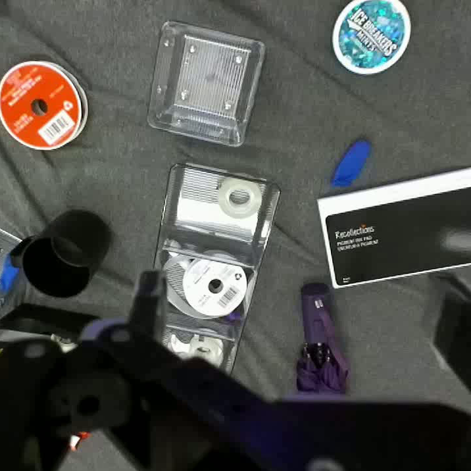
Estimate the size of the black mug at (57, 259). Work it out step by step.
Physical size ≈ 11.6 cm
Opposite edges: (32, 285), (99, 218)
Size in the image = √((99 − 32)² + (285 − 218)²) = 95 px
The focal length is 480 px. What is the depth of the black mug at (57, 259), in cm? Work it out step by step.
Distance from the camera = focal length × physical size / size in the image = 480 × 11.6 / 95 = 58.6 cm
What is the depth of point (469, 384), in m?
0.134
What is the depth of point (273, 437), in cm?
7.4
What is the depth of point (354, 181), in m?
0.594
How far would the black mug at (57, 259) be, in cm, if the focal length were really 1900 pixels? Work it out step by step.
Distance from the camera = focal length × physical size / size in the image = 1900 × 11.6 / 95 = 232.0 cm
